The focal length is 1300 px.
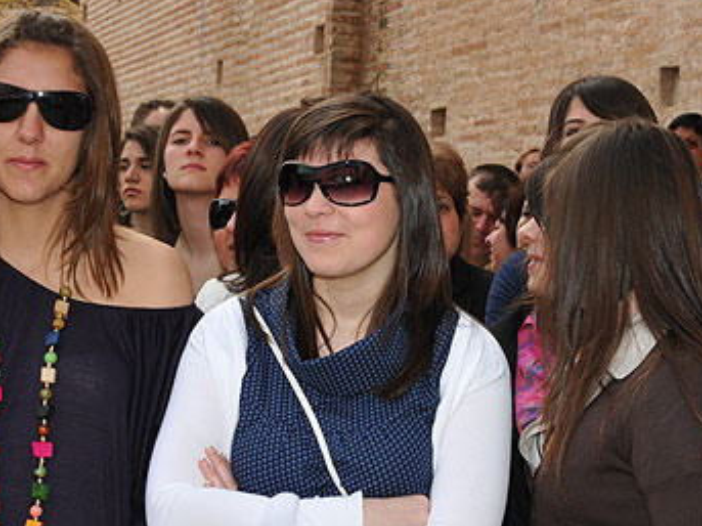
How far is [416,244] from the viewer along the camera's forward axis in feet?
7.90

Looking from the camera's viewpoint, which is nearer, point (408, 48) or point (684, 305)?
point (684, 305)

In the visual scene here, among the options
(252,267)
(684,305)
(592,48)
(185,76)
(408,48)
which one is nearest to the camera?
(684,305)

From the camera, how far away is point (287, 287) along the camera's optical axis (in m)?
2.48

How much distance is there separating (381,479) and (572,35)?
8469 millimetres

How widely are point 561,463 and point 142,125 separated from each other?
3.95 meters

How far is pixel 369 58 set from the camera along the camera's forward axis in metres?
13.8

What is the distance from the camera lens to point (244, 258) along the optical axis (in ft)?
11.2

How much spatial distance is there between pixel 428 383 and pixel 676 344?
0.44 meters

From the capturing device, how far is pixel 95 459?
2.38 m

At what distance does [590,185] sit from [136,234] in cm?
93

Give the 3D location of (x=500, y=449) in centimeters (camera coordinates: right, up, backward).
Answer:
(26, -32, -225)

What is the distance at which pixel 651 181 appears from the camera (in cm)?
225

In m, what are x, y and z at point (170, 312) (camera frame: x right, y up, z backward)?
(-0.34, -0.09, -2.51)

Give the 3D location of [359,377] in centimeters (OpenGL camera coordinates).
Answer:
(1, -20, -227)

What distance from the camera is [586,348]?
7.40 feet

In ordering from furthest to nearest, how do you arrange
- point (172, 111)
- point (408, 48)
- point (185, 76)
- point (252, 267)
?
point (185, 76) > point (408, 48) > point (172, 111) > point (252, 267)

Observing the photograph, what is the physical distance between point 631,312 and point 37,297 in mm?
1091

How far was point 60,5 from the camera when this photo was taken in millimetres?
33139

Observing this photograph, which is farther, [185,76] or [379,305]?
[185,76]

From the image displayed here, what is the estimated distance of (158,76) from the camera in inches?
738

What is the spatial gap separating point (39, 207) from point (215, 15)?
580 inches

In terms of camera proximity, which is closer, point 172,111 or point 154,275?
point 154,275
